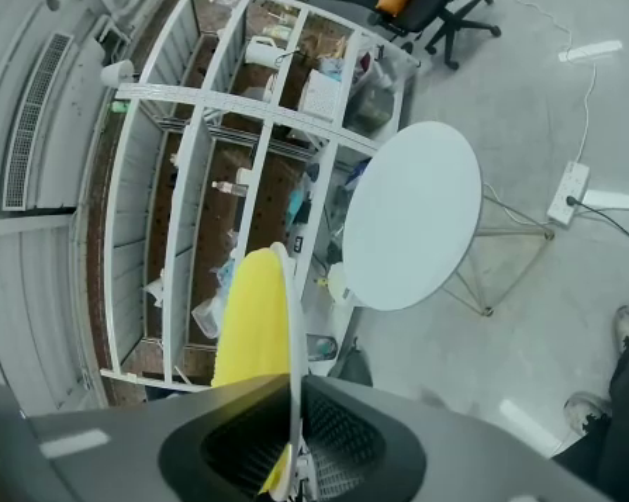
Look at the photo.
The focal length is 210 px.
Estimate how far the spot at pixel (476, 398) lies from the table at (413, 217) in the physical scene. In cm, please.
Just about 85.4 centimetres.
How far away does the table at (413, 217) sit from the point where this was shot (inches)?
17.6 inches or so.
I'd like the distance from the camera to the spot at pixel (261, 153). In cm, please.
The depth is 115.4 centimetres.
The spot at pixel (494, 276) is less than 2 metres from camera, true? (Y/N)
Y.
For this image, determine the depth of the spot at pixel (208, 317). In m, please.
1.315 metres from the camera.
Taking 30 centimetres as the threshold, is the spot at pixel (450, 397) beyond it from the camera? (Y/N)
Y.
